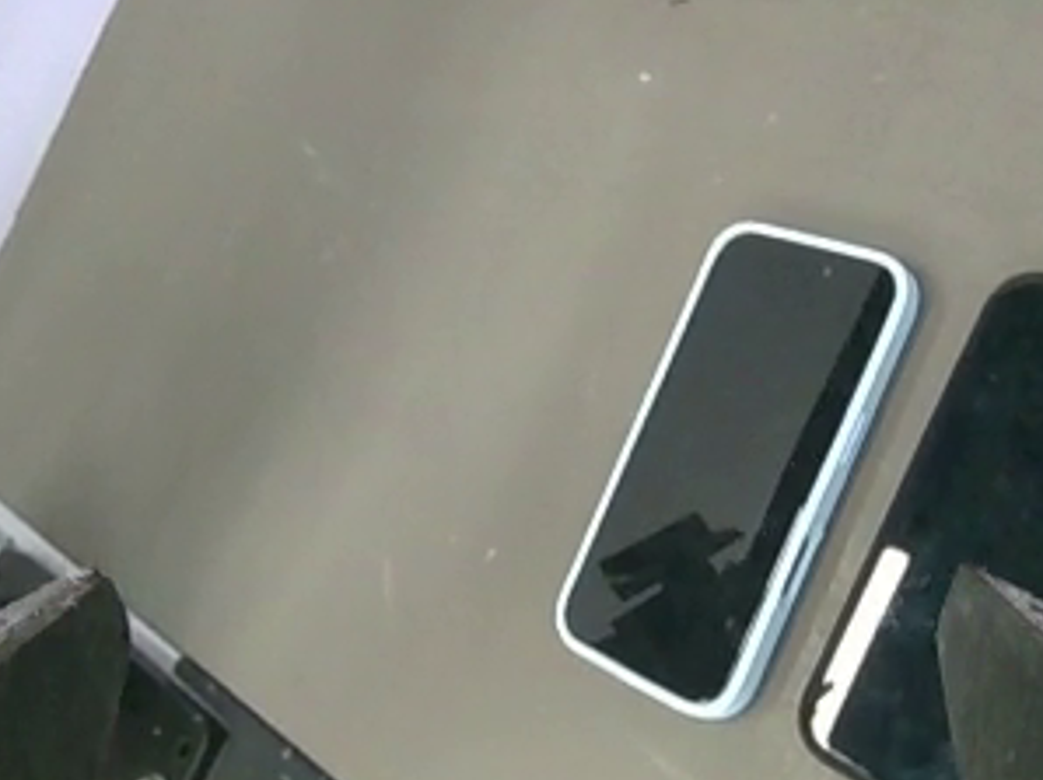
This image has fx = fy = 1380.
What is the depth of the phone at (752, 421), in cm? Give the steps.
True span: about 15.2 cm
Endpoints: (637, 689), (831, 239)
Span in the image = sqrt((831 - 637)^2 + (689 - 239)^2) = 490 px
Distance = focal length * true span / span in the image = 1380 * 15.2 / 490 = 42.8 cm
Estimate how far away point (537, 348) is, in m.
0.506
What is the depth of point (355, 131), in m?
0.609
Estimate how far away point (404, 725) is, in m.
0.492
